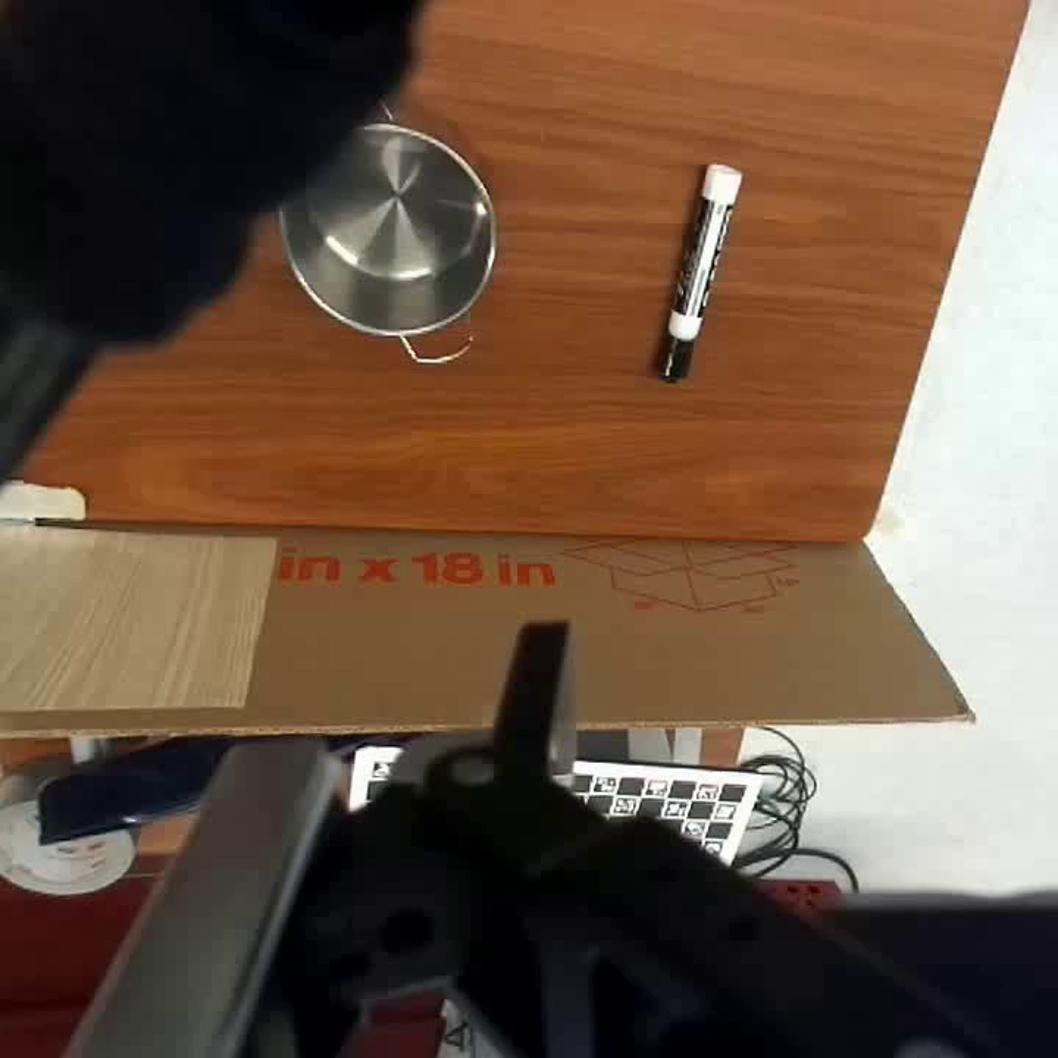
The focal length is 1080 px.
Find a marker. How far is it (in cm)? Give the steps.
Location: (723, 178)
Opposite edges: (667, 381), (726, 166)
Size in pixels = √((726 - 667)² + (381 - 166)²) = 223 px
Real size ≈ 12.2 cm
Depth = focal length · real size / size in pixels = 1080 · 12.2 / 223 = 59.1 cm
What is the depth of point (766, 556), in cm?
67.9
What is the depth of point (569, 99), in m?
0.530
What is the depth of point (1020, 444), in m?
1.456
